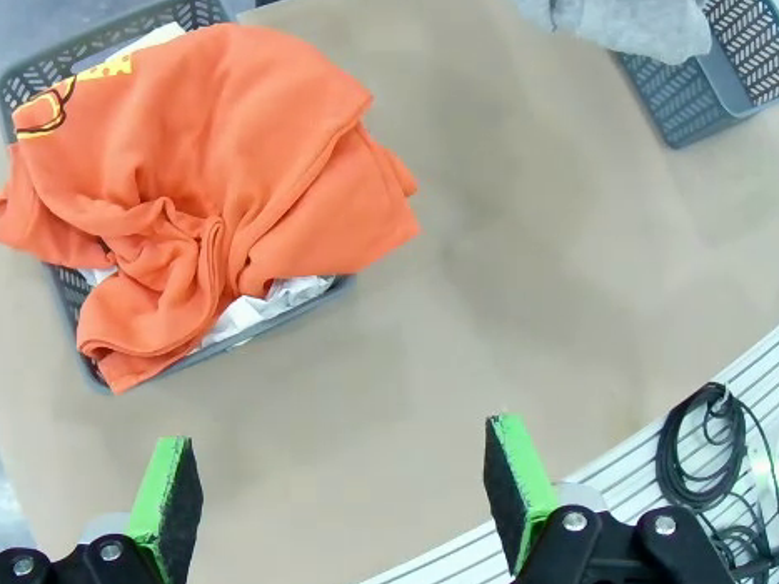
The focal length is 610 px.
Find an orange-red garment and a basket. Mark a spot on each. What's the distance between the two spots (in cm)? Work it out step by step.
Orange-red garment: at (207, 162), depth ≈ 43.7 cm
Basket: at (756, 65), depth ≈ 63.8 cm
Gap across the image ≈ 71.0 cm
Depth gap = 63.8 − 43.7 = 20.1 cm
Distance = √(gap across the image² + depth gap²) = √(71.0² + 20.1²) = 73.8 cm
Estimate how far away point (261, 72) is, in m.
0.41
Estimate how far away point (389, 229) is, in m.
0.44
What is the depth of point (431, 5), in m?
0.65
